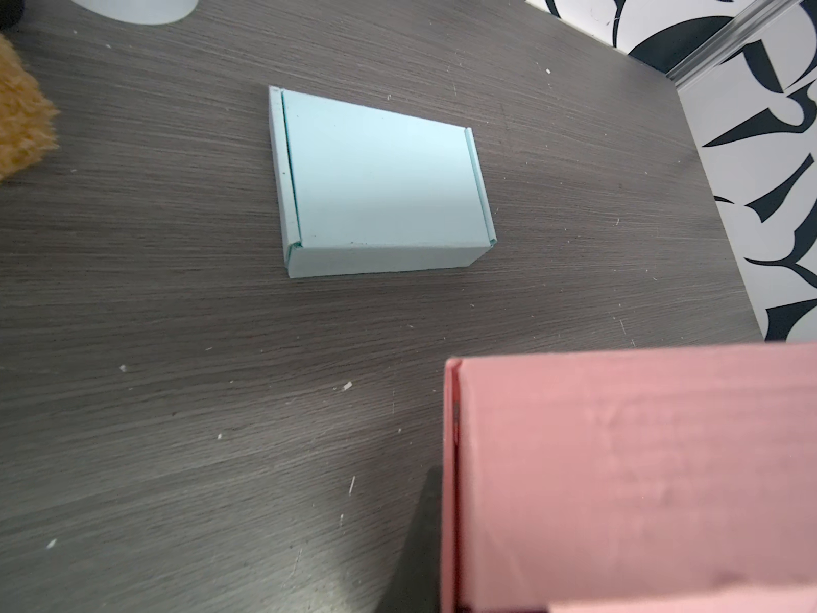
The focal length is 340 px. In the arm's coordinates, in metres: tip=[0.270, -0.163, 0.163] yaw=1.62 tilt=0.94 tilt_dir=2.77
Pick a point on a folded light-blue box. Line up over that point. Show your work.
Folded light-blue box: at (378, 185)
Going straight down, the gripper lands at: (336, 458)
Error right in the picture ≈ -0.001 m
Error up in the picture ≈ 0.162 m
Picture right, in the arm's axes = (cos(yaw), sin(yaw)) = (cos(1.62), sin(1.62)) = (-0.049, 0.999)
Picture up, in the arm's axes = (-sin(yaw), cos(yaw)) = (-0.999, -0.049)
Move = error right × picture right + error up × picture up = -0.001 × (-0.049, 0.999) + 0.162 × (-0.999, -0.049) = (-0.162, -0.009) m
New position = tip + move = (0.270, -0.163) + (-0.162, -0.009) = (0.108, -0.172) m
Length of the move = √((-0.162)² + (-0.009)²) = 0.162 m
Lined up already (within 0.02 m)? 0.162 ≥ 0.02, so no
